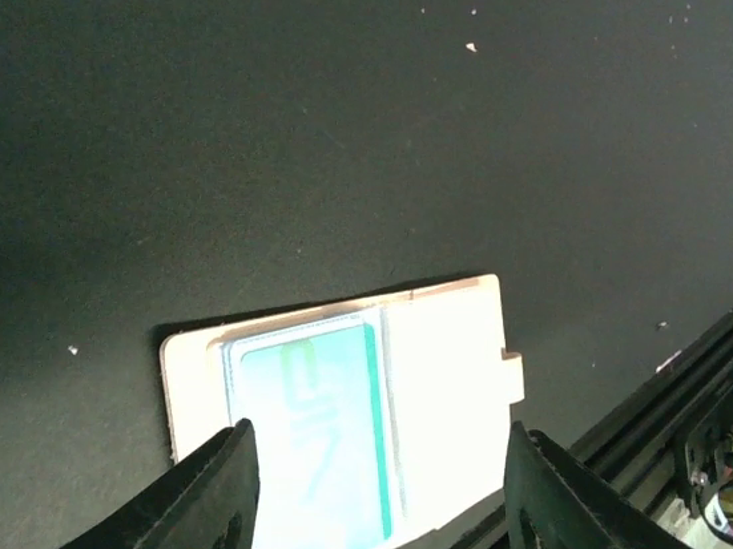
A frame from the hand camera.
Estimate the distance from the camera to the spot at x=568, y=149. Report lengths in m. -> approx. 0.297 m
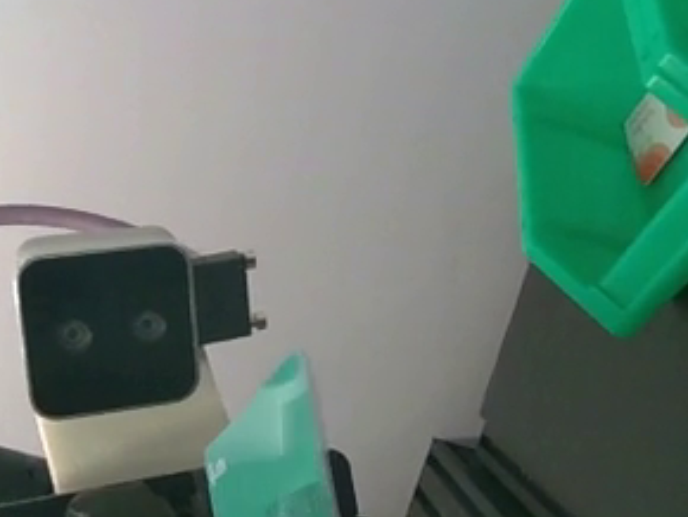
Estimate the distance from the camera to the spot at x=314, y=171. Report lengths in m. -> approx. 0.698 m
